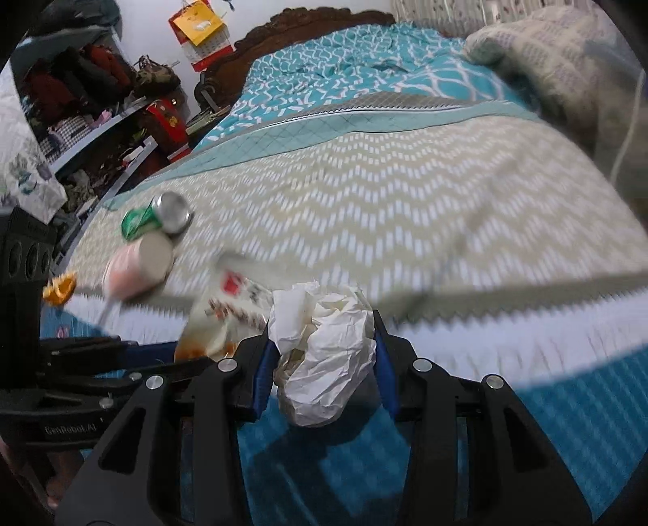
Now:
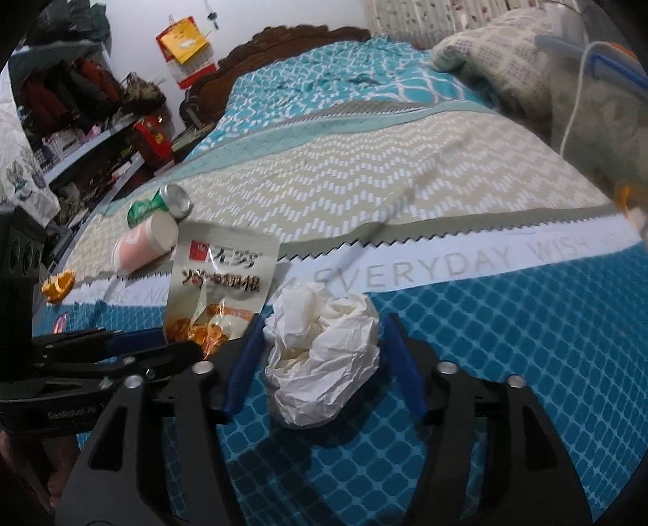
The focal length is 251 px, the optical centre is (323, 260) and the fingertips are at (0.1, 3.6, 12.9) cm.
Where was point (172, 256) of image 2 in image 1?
[167, 284]
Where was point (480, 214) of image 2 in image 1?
[541, 282]
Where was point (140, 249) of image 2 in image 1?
[129, 277]
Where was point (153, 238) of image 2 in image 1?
[142, 267]
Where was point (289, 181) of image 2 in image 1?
[304, 197]
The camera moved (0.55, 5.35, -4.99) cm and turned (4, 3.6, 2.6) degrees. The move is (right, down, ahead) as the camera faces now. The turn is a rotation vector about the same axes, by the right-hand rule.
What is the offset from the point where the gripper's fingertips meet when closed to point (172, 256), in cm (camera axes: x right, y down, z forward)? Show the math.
In image 1: (167, 284)
Lens distortion: too large to triangulate
Depth ~ 25.3 cm
Right of the camera ~ -17.6 cm
Down from the camera ~ -0.5 cm
Offset = (right, down, depth) - fingertips = (-17.6, -0.5, 25.3) - (0.1, 3.6, 12.9) = (-17.7, -4.1, 12.4) cm
Between the fingers? no
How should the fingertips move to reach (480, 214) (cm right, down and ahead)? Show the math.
In image 1: (541, 282)
Lens distortion: too large to triangulate
Depth ~ 17.1 cm
Right of the camera ~ 12.6 cm
Down from the camera ~ -3.7 cm
Offset = (right, down, depth) - fingertips = (12.6, -3.7, 17.1) - (0.1, 3.6, 12.9) = (12.5, -7.3, 4.2) cm
Between the fingers? no
